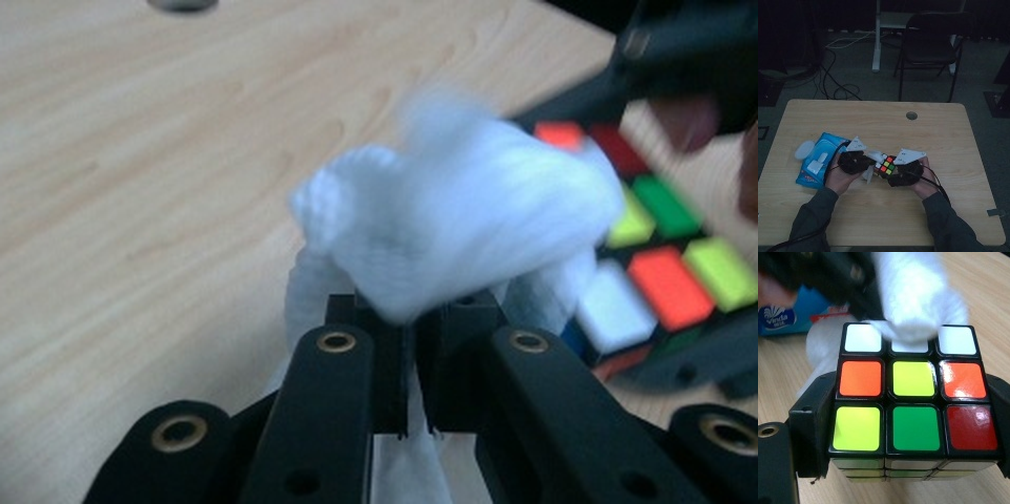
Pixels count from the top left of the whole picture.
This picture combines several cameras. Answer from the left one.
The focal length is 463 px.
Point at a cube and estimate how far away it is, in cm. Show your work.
Position in the image: (663, 254)
Edges: (645, 251), (694, 323)
Size in the image = sqrt((694 - 645)**2 + (323 - 251)**2) = 87 px
Real size ~ 1.6 cm
Depth = focal length * real size / size in the image = 463 * 1.6 / 87 = 8.5 cm
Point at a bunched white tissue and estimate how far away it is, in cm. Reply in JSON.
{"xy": [455, 225], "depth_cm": 7.8}
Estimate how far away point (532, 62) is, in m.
0.349
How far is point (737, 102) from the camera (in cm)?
12.6
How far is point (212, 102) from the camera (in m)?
0.265
